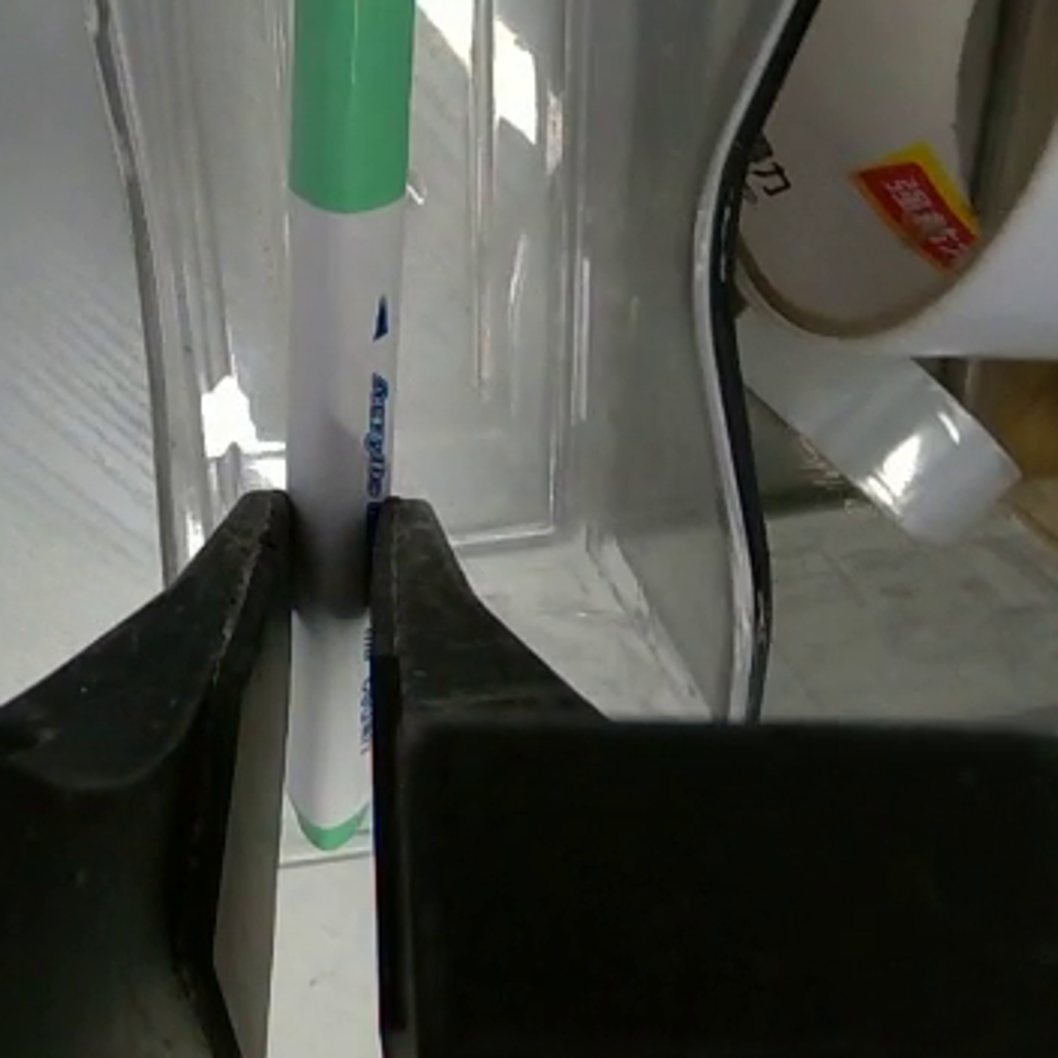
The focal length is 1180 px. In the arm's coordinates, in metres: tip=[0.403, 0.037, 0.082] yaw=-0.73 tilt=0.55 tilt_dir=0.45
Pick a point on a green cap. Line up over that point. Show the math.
Green cap: pixel (356, 52)
Going straight down, the gripper lands at: (340, 522)
Gap right in the picture ≈ 0.000 m
Gap up in the picture ≈ 0.059 m
Picture right, in the arm's axes = (cos(yaw), sin(yaw)) = (cos(-0.73), sin(-0.73)) = (0.745, -0.667)
Picture up, in the arm's axes = (-sin(yaw), cos(yaw)) = (0.667, 0.745)
Move = gap right × picture right + gap up × picture up = 0.000 × (0.745, -0.667) + 0.059 × (0.667, 0.745) = (0.039, 0.044) m
Target = tip + move = (0.403, 0.037) + (0.039, 0.044) = (0.442, 0.081) m
Length of the move = √(0.039² + 0.044²) = 0.059 m
Lined up to begin with (within 0.02 m)? 0.059 ≥ 0.02, so no
